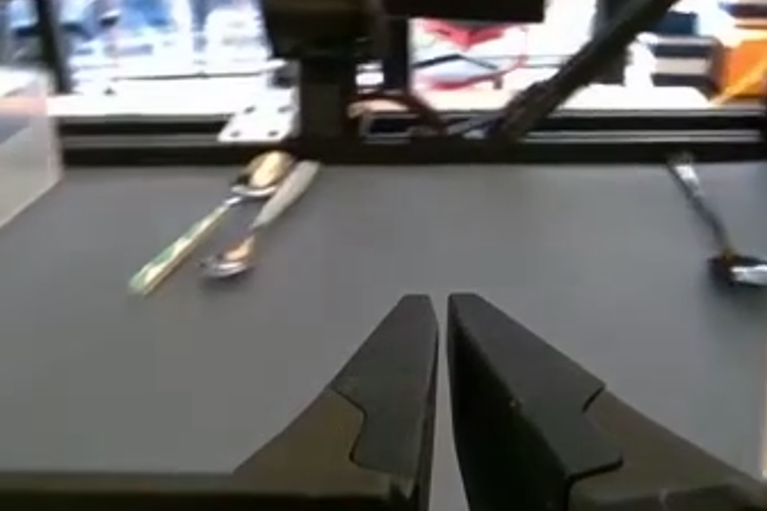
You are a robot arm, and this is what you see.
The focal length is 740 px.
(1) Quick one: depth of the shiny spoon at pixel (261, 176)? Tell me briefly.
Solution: 0.538 metres or so.
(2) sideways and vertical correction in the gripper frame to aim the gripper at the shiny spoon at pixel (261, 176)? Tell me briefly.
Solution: Shift 0.089 metres left and 0.116 metres down.
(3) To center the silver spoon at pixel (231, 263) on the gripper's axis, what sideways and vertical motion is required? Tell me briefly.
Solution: You'd move 0.094 metres left and 0.137 metres down.
